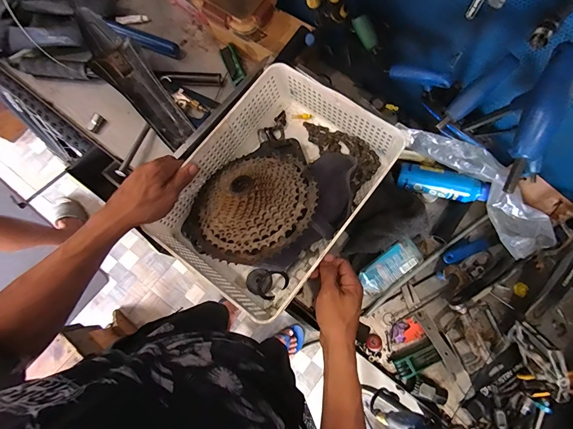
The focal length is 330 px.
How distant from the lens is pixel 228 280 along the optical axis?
1.658 ft

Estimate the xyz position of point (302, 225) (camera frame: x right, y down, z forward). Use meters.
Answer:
(0.022, 0.014, 0.441)

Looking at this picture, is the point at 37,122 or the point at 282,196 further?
the point at 37,122

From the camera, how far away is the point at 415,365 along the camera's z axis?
1.734 ft

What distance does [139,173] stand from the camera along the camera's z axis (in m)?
0.444

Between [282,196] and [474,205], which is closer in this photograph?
[282,196]

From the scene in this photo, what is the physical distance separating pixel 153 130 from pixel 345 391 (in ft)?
1.864

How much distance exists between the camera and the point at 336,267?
483 mm

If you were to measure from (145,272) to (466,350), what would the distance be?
1272 mm

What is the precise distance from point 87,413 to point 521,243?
0.577 metres

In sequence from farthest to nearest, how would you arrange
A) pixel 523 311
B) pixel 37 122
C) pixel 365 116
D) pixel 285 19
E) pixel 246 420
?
pixel 37 122
pixel 285 19
pixel 523 311
pixel 365 116
pixel 246 420

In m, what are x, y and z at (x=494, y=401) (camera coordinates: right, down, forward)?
(0.342, 0.308, 0.519)

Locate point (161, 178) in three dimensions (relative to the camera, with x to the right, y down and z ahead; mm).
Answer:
(-168, -49, 446)

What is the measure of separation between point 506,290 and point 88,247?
0.656m

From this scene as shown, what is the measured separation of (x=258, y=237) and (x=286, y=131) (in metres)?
0.213

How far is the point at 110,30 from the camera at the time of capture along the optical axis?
676 millimetres

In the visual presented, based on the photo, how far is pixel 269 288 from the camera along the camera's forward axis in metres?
0.491

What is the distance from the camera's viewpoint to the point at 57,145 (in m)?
1.273

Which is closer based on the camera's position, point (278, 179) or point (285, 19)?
point (278, 179)

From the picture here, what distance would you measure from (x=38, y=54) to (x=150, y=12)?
23.9cm

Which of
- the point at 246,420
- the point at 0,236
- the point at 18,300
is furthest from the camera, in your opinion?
the point at 0,236

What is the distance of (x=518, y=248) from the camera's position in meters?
0.496

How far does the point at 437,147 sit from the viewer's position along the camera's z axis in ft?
1.801
